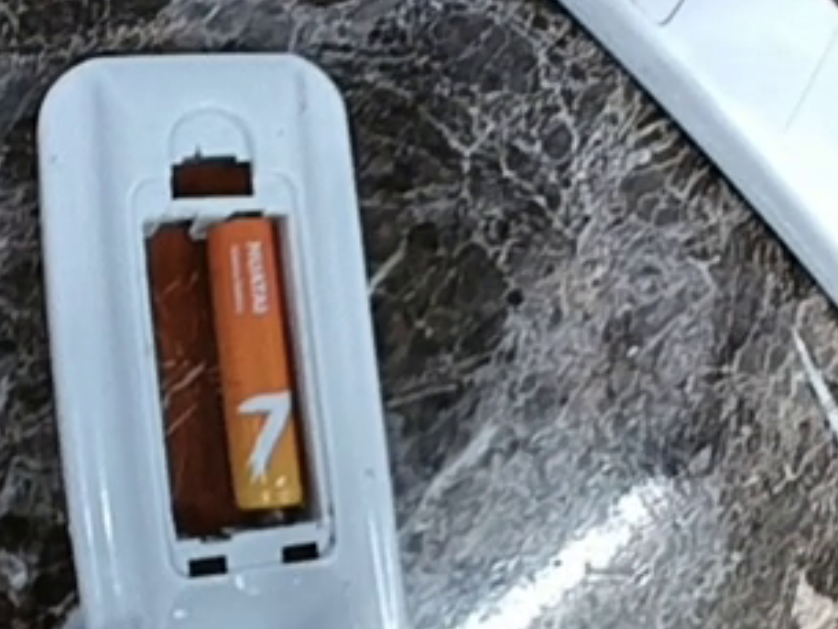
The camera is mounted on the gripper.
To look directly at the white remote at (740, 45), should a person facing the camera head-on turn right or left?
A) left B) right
A) left
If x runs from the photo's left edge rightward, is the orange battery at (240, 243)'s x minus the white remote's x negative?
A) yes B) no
A) yes
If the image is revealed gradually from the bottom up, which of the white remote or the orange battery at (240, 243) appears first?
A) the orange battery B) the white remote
A) the orange battery
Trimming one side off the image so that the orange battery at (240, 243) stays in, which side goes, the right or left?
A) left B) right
B) right
